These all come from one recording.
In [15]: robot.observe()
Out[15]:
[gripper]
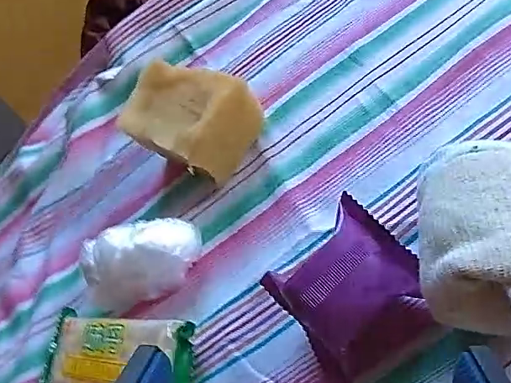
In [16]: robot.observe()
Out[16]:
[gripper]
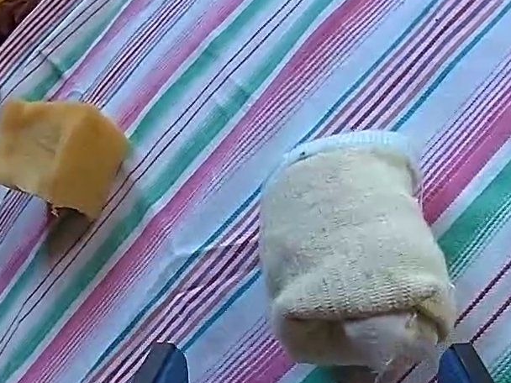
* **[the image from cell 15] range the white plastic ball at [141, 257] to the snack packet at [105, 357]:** 5.7 cm
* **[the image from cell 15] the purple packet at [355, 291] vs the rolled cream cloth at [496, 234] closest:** the rolled cream cloth
